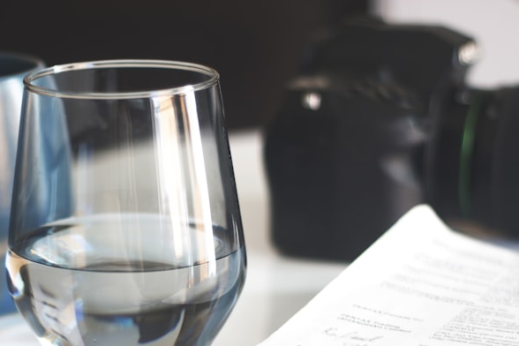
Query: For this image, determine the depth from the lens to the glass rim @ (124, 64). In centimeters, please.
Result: Roughly 57.5 centimeters.
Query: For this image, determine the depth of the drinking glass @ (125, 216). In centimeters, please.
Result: Roughly 52.9 centimeters.
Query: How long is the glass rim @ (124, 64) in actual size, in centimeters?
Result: Roughly 7.0 centimeters.
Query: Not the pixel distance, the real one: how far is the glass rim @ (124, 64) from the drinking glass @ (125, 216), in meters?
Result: Roughly 0.075 meters.
